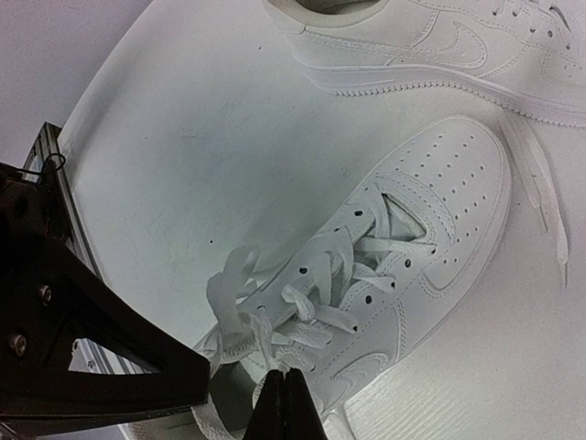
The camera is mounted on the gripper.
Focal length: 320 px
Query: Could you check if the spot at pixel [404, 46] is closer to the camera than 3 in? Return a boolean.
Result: False
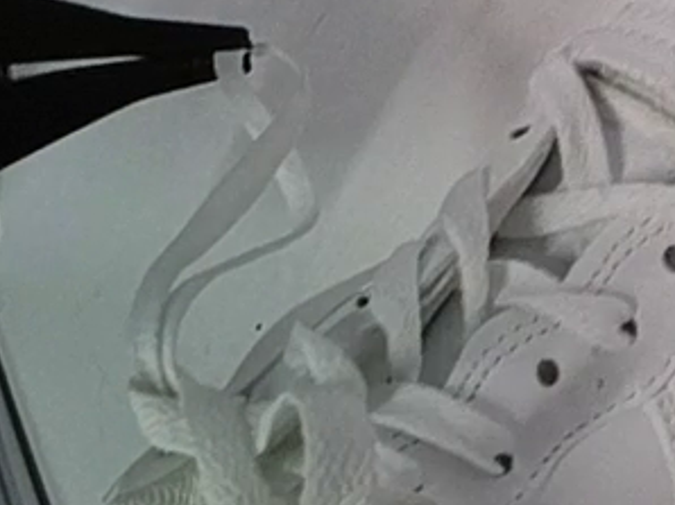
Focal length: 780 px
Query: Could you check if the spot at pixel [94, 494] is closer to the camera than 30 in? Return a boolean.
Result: True
